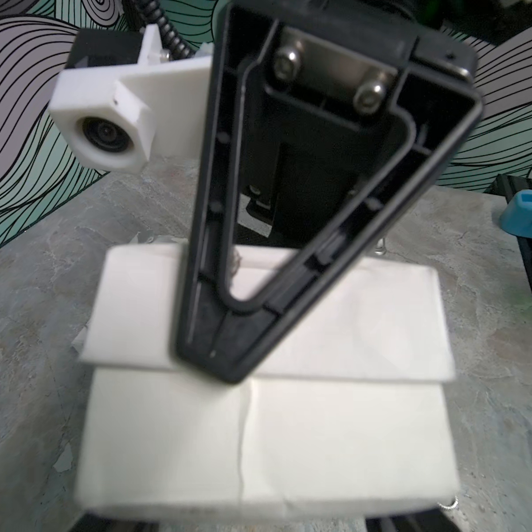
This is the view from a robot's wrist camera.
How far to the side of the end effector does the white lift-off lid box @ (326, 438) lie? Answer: 1.3 cm right to line up with the white lift-off lid box @ (326, 438).
